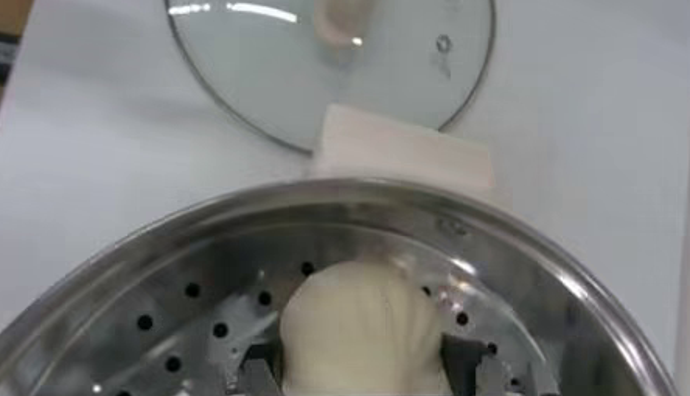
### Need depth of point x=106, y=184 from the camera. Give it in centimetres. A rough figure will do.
38 cm

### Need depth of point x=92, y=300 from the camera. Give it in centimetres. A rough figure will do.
22 cm

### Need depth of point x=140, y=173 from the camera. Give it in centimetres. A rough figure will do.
39 cm

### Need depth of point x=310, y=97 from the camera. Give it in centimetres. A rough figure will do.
42 cm

